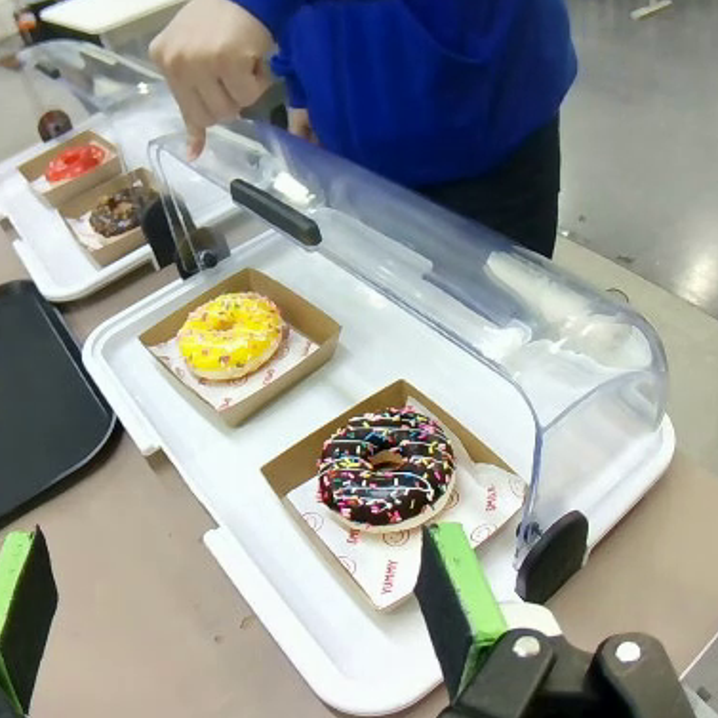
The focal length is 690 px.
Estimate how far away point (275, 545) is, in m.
0.457
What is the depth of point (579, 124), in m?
2.419
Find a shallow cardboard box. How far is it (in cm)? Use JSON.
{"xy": [301, 315], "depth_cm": 59.8}
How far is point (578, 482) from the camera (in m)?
0.365
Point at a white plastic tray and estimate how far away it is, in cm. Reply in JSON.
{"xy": [63, 273], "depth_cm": 78.1}
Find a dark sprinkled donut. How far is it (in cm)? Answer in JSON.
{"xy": [385, 496], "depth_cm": 43.2}
